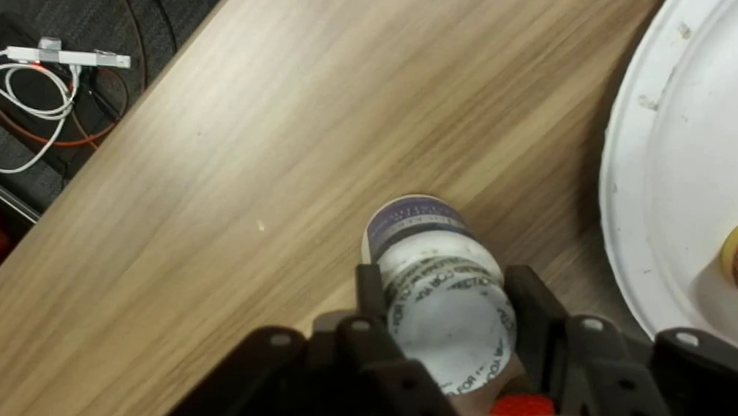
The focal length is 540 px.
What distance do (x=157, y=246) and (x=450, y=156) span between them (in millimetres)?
136

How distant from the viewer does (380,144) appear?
0.225 m

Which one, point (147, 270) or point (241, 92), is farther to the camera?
point (147, 270)

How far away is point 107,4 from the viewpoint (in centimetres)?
121.5

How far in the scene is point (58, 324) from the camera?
250mm

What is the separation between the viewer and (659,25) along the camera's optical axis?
19.1cm

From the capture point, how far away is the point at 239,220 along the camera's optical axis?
0.234m

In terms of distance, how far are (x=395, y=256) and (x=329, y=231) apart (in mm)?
72

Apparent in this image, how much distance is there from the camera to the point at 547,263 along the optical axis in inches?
9.26

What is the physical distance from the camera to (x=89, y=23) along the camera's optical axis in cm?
122.6

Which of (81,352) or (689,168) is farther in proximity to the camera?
(81,352)

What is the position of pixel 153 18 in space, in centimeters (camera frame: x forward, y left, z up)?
(122.5, 49.4, 43.2)

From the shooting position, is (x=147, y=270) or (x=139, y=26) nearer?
(x=147, y=270)

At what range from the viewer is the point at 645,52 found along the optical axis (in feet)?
0.634

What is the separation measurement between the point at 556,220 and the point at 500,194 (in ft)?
0.087

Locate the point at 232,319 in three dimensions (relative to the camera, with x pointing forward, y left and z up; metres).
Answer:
(0.246, 0.064, -0.052)

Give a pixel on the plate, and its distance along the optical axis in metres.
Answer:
[733,121], 0.217 metres

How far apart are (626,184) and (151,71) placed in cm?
125.6
